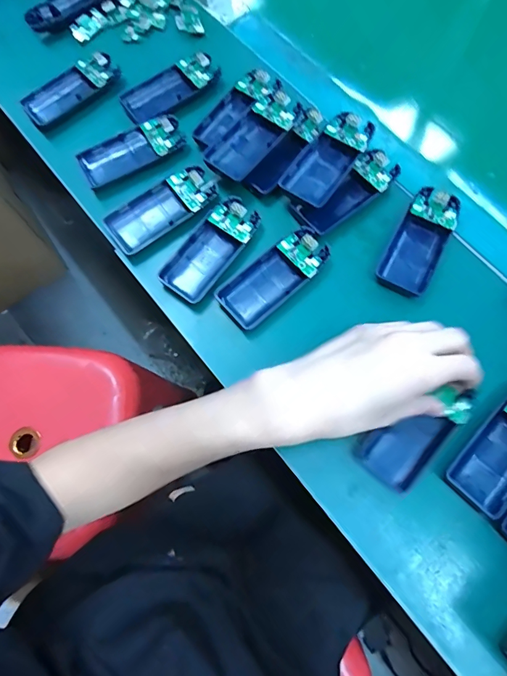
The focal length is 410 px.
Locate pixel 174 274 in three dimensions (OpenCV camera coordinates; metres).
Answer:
(-0.069, -0.055, 0.363)

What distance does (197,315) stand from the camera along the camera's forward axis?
0.366 meters

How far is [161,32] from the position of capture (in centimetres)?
46.8

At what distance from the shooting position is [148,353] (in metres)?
1.146

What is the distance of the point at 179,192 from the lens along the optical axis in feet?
1.238

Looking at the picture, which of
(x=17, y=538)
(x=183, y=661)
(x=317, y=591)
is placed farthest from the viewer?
(x=317, y=591)

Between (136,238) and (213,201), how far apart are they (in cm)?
7.8

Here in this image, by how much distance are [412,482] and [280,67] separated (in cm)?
43.9

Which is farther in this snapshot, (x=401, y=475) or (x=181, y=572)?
(x=181, y=572)

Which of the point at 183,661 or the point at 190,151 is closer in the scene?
the point at 183,661

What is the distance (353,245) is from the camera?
367 millimetres

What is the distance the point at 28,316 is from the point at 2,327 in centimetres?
8.0

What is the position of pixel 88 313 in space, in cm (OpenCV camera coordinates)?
(-46.1, -6.8, 115.9)

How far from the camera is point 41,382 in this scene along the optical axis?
0.625 meters

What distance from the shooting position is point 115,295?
3.745 feet

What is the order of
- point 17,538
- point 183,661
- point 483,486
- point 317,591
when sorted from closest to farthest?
point 17,538
point 483,486
point 183,661
point 317,591

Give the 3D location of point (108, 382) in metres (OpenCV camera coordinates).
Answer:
(-0.221, 0.067, 0.633)

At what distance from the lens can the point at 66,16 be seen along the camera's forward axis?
46.1 centimetres

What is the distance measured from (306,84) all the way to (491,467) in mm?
408

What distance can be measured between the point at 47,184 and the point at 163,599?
48.04 inches

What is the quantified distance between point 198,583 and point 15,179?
126.6 centimetres

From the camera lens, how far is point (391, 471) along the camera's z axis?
31.2 cm

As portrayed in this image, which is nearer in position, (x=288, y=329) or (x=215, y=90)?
(x=288, y=329)
